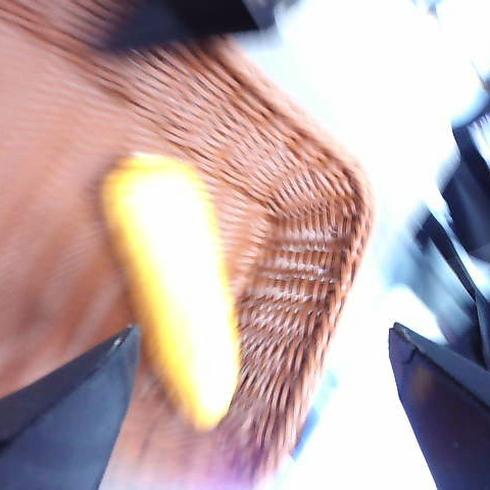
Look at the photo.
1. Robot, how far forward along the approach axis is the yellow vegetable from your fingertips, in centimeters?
13.4 centimeters.
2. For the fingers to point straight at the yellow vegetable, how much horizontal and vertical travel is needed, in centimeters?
Left by 5.9 centimeters / up by 0.1 centimeters.
